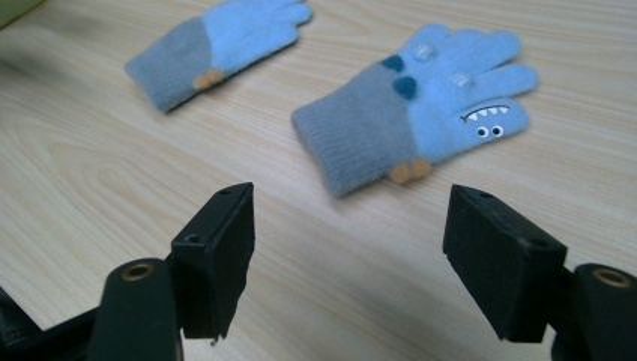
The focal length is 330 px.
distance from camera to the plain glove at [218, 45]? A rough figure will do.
22 centimetres
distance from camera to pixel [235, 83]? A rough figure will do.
21 centimetres
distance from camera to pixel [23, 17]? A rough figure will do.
31 centimetres
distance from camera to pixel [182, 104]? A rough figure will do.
21 centimetres
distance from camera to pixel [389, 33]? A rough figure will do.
21 centimetres
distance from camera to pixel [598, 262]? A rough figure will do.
13 centimetres
